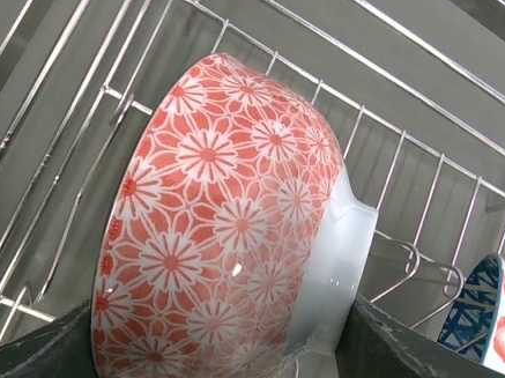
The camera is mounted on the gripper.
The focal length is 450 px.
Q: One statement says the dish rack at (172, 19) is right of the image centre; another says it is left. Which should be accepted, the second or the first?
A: the second
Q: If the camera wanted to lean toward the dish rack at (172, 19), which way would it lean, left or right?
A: left
